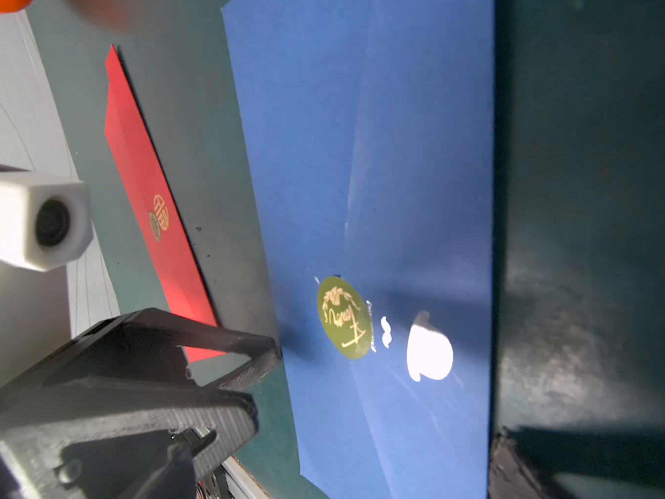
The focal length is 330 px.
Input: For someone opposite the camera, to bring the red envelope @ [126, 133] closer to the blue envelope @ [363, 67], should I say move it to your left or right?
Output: Left
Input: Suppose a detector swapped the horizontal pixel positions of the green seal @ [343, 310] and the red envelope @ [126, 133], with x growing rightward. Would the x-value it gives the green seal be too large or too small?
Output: Too small
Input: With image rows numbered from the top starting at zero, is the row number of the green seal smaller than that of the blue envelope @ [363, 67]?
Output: No
